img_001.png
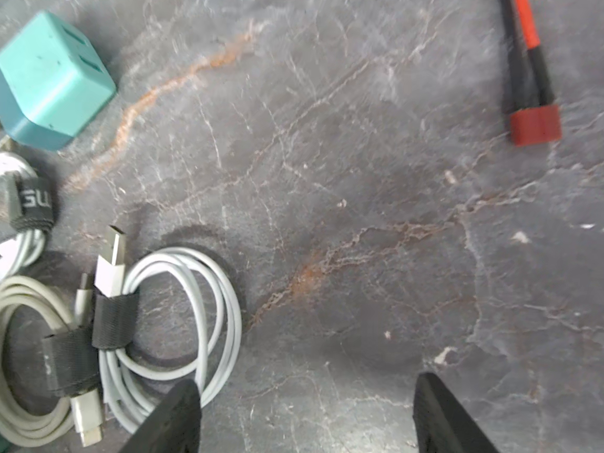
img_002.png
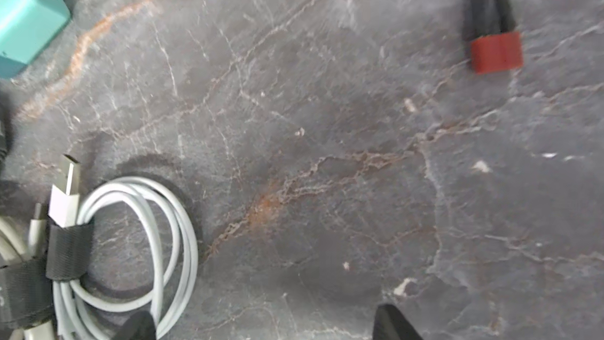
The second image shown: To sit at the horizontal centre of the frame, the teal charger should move right.
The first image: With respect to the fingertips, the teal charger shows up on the left side of the frame.
